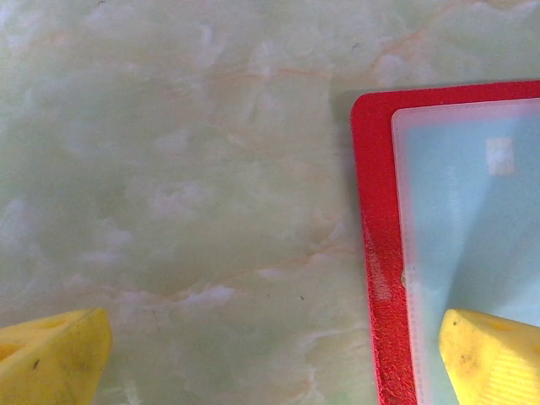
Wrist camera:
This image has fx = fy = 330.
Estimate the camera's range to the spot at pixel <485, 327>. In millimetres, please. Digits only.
77
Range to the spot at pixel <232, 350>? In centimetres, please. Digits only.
9.7
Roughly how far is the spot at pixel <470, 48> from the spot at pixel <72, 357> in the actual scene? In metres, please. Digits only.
0.144
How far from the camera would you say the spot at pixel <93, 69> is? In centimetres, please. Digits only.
10.5
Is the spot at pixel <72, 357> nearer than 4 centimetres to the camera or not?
No.
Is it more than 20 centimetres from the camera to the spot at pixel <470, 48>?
No.
